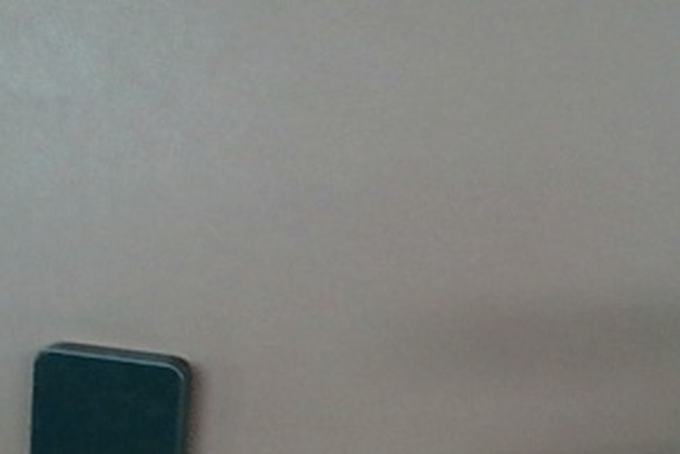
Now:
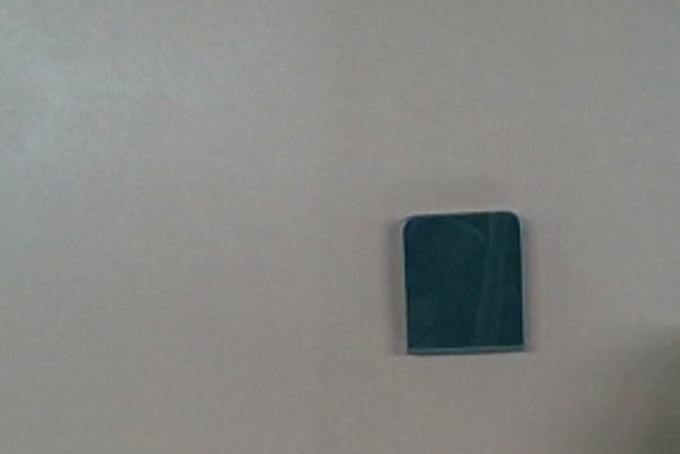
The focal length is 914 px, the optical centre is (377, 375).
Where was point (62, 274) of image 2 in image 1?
[415, 317]
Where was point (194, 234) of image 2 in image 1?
[590, 243]
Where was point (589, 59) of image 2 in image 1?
out of view
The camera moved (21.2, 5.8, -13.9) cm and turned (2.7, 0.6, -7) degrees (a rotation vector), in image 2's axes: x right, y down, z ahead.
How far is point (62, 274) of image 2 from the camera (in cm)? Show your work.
Same point in image 1: (415, 317)
Lens distortion: small
Without the rotation = (415, 317) rotated by (-2.7, -0.6, 7) degrees = (410, 365)
Shift in x = 410 - 62 = 348 px
Pixels from centre = 410 - 377 = 33 px
Depth = (focal length * move right - pixels from centre * move ahead) / shift = (914 * 21.2 - 33 * (-13.9)) / 348 = (19376.8 - (-458.7)) / 348 = 19835.5 / 348 = 57.0 cm
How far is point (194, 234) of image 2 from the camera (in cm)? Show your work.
Same point in image 1: (590, 243)
Lens distortion: small
Without the rotation = (590, 243) rotated by (-2.7, -0.6, 7) degrees = (591, 313)
Shift in x = 591 - 194 = 397 px
Pixels from centre = 591 - 377 = 214 px
Depth = (focal length * move right - pixels from centre * move ahead) / shift = (914 * 21.2 - 214 * (-13.9)) / 397 = (19376.8 - (-2974.6)) / 397 = 22351.4 / 397 = 56.3 cm
